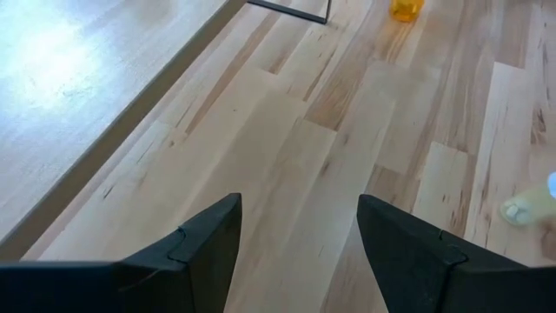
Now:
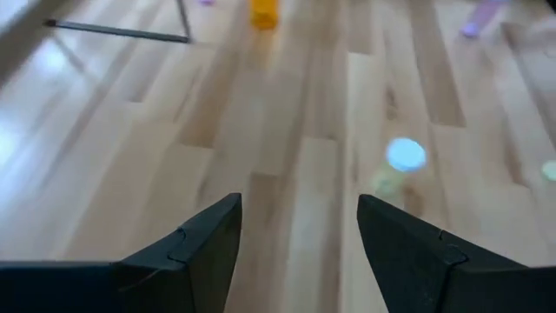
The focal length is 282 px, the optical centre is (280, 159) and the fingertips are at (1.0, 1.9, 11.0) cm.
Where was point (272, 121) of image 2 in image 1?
[401, 117]
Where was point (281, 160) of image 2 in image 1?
[405, 159]
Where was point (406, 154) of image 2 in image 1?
out of view
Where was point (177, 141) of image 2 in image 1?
[305, 118]
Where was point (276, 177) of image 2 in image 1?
[399, 175]
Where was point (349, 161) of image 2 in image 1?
[479, 177]
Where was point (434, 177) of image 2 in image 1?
out of view
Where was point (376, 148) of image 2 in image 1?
[514, 171]
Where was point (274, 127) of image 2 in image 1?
[402, 124]
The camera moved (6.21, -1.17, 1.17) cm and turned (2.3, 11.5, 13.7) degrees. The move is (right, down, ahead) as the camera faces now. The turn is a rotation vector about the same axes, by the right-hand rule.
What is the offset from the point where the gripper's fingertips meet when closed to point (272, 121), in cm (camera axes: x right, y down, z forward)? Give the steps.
Same point in image 1: (401, 117)
Lens distortion: small
With the camera's turn undone = (401, 117) rotated by (-2.3, -11.5, -13.7) degrees = (328, 111)
Disparity in x = 328 - 272 = 56 px
Pixels from centre = 328 - 280 = 48 px
Depth = (focal length * move right - pixels from centre * move ahead) / disparity = (282 * 6.21 - 48 * 1.17) / 56 = (1751.22 - 56.16) / 56 = 1695.06 / 56 = 30.3 cm
Right of the camera = (x - centre x) * depth / focal length = (272 - 280) * 30.3 / 282 = -0.9 cm
Down from the camera = (y - centre y) * depth / focal length = (121 - 159) * 30.3 / 282 = -4.1 cm
From the fingertips = (right, down, depth) - fingertips = (-0.9, -4.1, 30.3) - (1.0, 1.9, 11.0) = (-1.9, -6.0, 19.3) cm
Would the fingertips close on that exact spot? no
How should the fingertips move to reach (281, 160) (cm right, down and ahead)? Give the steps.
Same point in image 1: (405, 159)
Lens distortion: small
With the camera's turn undone = (405, 159) rotated by (-2.3, -11.5, -13.7) degrees = (340, 149)
Disparity in x = 340 - 281 = 59 px
Pixels from centre = 340 - 280 = 60 px
Depth = (focal length * move right - pixels from centre * move ahead) / disparity = (282 * 6.21 - 60 * 1.17) / 59 = (1751.22 - 70.2) / 59 = 1681.02 / 59 = 28.5 cm
Right of the camera = (x - centre x) * depth / focal length = (281 - 280) * 28.5 / 282 = 0.1 cm
Down from the camera = (y - centre y) * depth / focal length = (160 - 159) * 28.5 / 282 = 0.1 cm
From the fingertips = (right, down, depth) - fingertips = (0.1, 0.1, 28.5) - (1.0, 1.9, 11.0) = (-0.9, -1.8, 17.5) cm
Would the fingertips close on that exact spot? no
